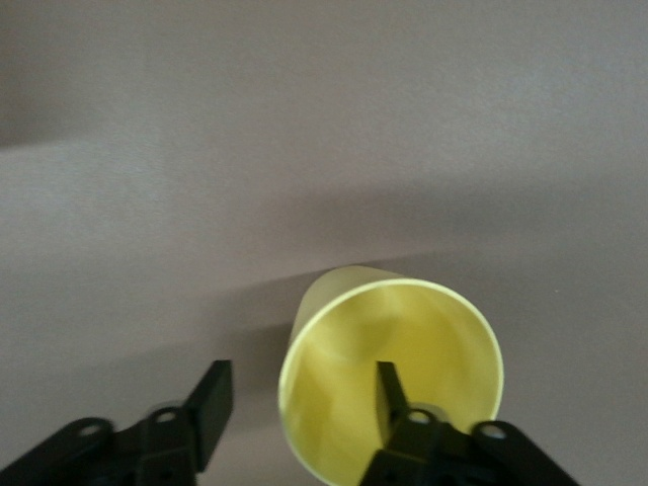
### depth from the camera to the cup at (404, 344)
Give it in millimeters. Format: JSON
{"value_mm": 199}

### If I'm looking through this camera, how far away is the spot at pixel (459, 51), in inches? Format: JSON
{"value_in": 7.7}

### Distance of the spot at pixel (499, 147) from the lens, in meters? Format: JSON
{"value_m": 0.204}

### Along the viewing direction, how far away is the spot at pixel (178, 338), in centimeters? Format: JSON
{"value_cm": 19.7}

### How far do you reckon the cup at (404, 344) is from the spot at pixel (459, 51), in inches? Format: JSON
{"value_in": 5.9}

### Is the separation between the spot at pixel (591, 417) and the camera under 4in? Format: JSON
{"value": false}

